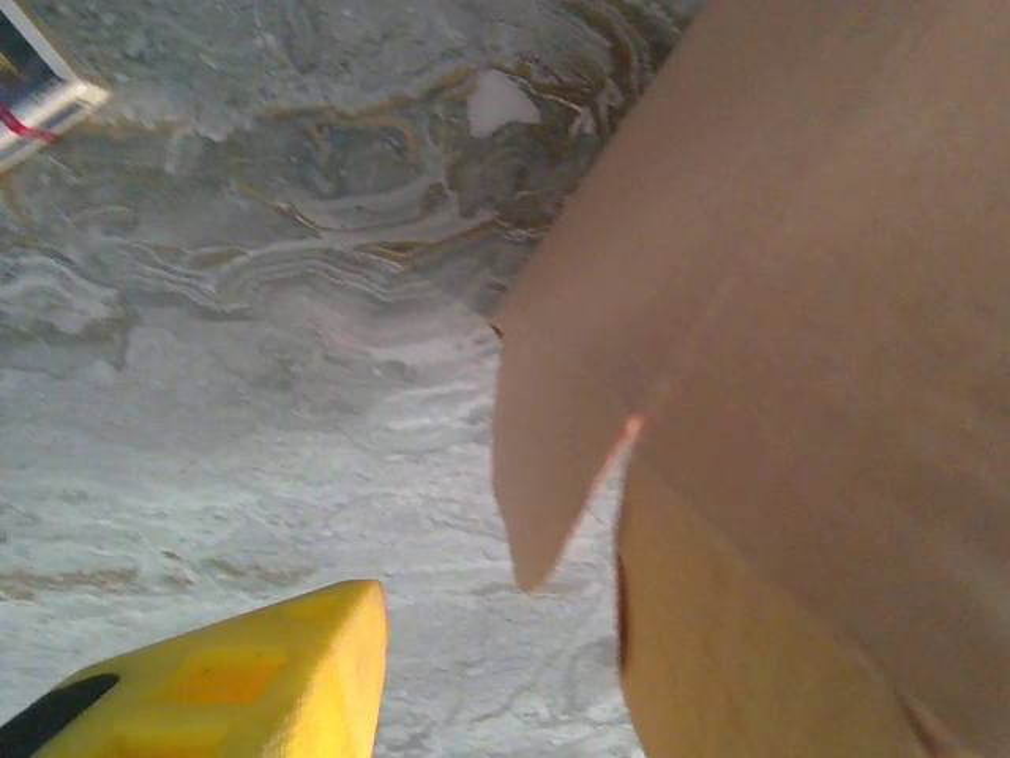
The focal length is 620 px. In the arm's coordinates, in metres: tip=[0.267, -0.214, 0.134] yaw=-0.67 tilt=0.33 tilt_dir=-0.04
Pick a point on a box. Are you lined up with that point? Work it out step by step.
Box: pixel (43, 95)
Where the gripper would land: (424, 399)
Error right in the image ≈ -0.087 m
Error up in the image ≈ 0.086 m
Image right, in the arm's axes = (cos(yaw), sin(yaw)) = (cos(-0.67), sin(-0.67)) = (0.784, -0.621)
Image up, in the arm's axes = (-sin(yaw), cos(yaw)) = (0.621, 0.784)
Move = error right × image right + error up × image up = -0.087 × (0.784, -0.621) + 0.086 × (0.621, 0.784) = (-0.015, 0.121) m
Target = tip + move = (0.267, -0.214) + (-0.015, 0.121) = (0.252, -0.093) m
Distance to move = √((-0.015)² + 0.121²) = 0.122 m
Lined up (within 0.02 m)? 0.122 ≥ 0.02, so no
